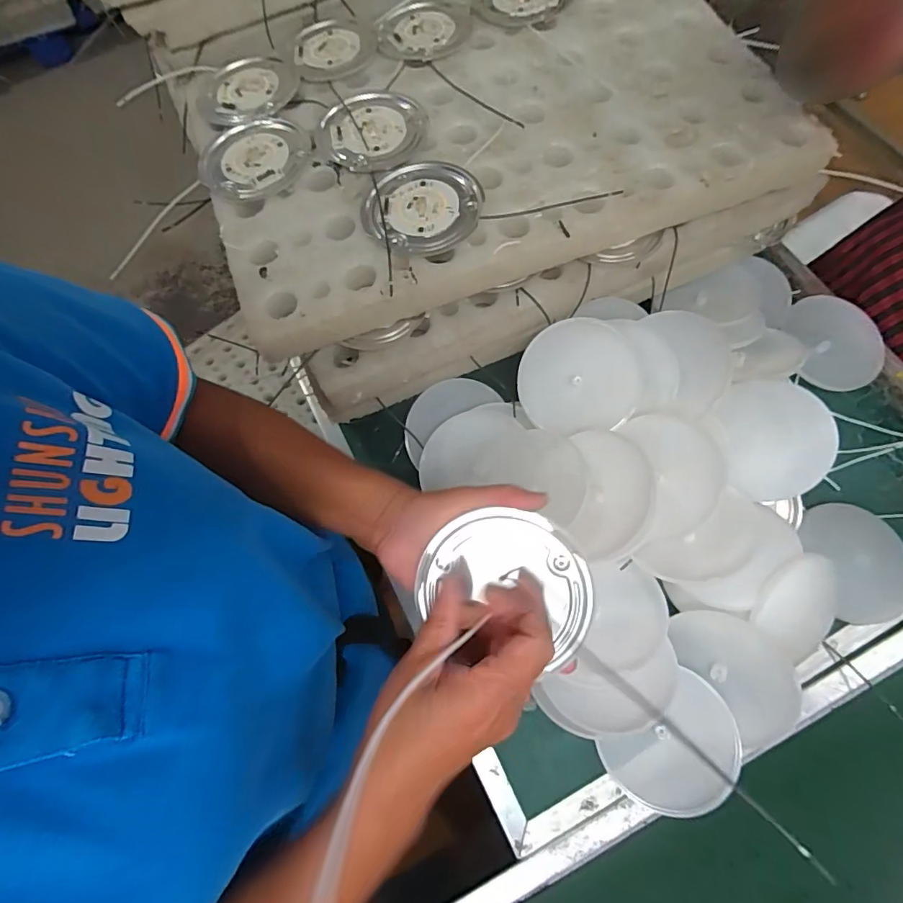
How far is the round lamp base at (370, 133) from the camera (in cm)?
44.8
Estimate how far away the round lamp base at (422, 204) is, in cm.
40.9
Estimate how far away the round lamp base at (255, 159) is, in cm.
44.6
